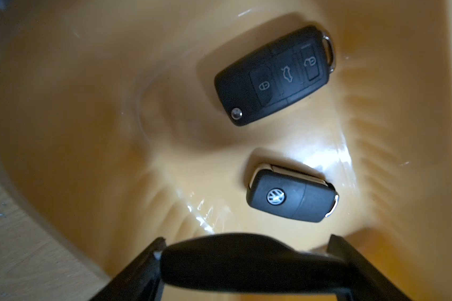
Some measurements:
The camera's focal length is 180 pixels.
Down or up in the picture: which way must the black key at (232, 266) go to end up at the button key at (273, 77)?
Up
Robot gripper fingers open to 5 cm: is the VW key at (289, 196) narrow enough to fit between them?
Yes
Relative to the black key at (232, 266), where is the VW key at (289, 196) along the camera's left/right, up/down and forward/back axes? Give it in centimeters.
3.6 cm right, 0.6 cm up, 6.4 cm forward
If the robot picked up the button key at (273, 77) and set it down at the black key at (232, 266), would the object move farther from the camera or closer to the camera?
Closer
